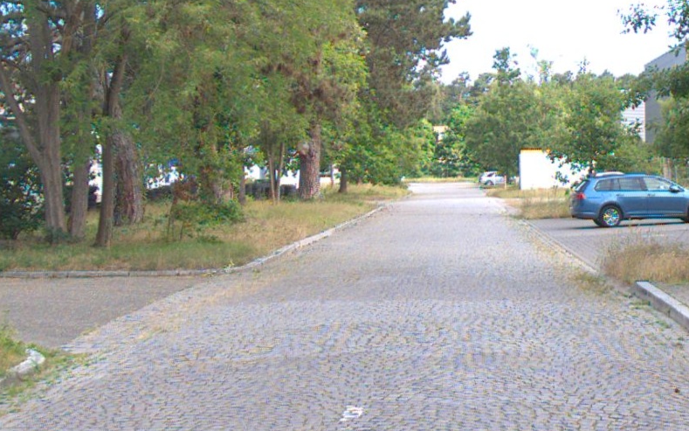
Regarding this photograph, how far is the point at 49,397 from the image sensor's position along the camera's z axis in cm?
1118

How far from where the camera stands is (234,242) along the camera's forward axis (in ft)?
101

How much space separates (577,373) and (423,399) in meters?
1.84

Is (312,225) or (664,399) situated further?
(312,225)

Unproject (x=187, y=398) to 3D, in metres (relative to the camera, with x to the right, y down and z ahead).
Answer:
(-1.12, 1.25, 10.37)

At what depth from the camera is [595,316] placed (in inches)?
607

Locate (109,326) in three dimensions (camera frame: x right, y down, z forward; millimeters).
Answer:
(-2640, 1188, 16351)

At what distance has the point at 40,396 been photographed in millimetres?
11401

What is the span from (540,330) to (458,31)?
50934 mm

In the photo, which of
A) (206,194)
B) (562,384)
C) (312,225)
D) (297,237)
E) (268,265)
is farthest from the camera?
(312,225)

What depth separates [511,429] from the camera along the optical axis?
858 cm

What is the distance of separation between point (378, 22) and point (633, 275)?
1435 inches

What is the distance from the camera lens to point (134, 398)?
10.6 meters

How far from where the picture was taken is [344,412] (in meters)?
9.35

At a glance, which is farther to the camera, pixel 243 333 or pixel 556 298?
pixel 556 298

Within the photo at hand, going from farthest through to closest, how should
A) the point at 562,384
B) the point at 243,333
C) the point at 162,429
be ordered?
the point at 243,333, the point at 562,384, the point at 162,429

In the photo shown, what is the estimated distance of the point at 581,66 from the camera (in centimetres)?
5233

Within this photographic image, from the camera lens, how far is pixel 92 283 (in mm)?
22614

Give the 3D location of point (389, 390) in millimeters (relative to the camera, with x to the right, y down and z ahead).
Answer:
(325, 1208, 10287)

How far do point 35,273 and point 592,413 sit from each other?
16171 millimetres

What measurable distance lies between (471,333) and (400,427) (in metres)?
5.21

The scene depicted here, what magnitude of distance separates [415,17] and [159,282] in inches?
1398

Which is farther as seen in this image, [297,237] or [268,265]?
[297,237]
